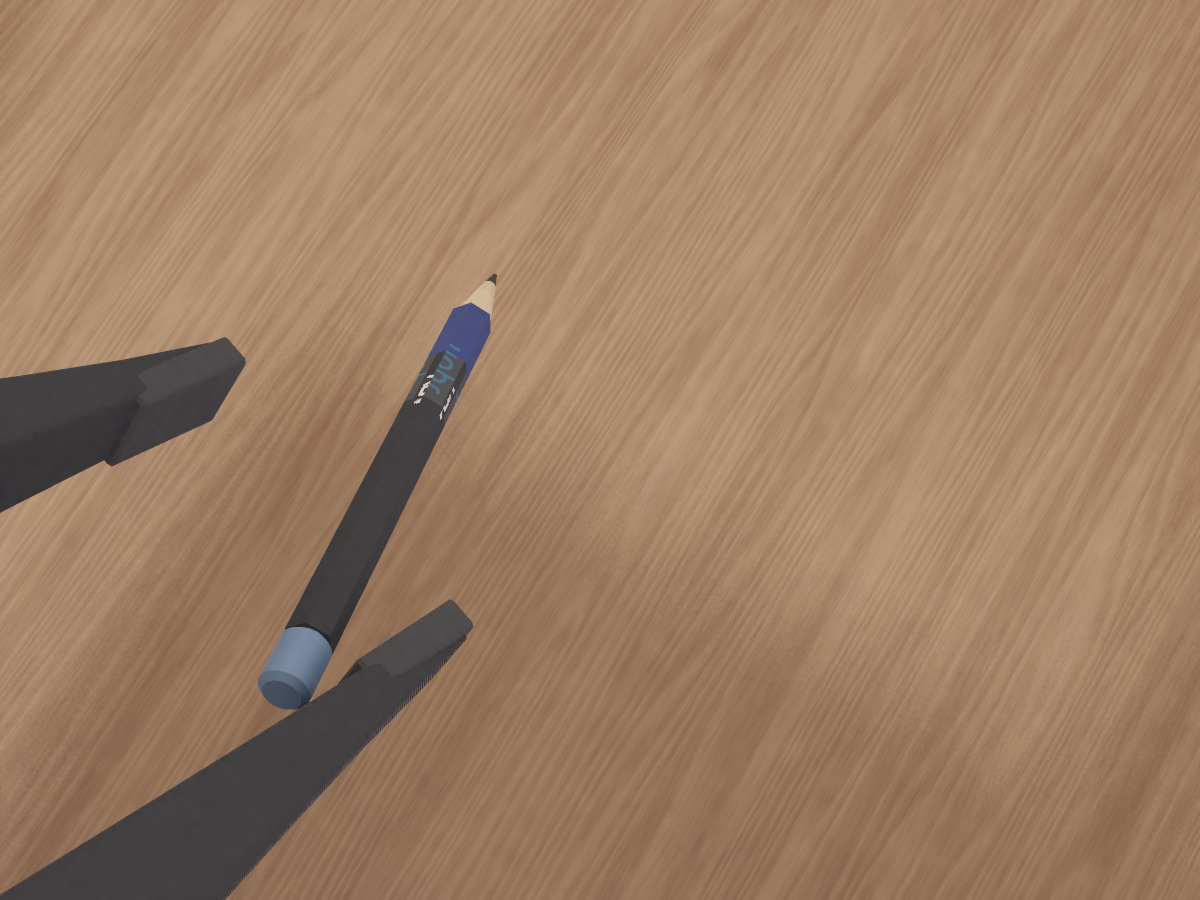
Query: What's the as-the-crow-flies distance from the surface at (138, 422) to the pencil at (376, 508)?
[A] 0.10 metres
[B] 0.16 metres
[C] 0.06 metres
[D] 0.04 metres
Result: D
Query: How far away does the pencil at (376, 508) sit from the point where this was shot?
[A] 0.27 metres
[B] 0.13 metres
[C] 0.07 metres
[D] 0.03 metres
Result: A
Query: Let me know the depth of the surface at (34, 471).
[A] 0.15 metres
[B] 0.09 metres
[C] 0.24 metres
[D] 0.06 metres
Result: C
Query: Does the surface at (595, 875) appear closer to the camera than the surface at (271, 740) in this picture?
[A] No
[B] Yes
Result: A
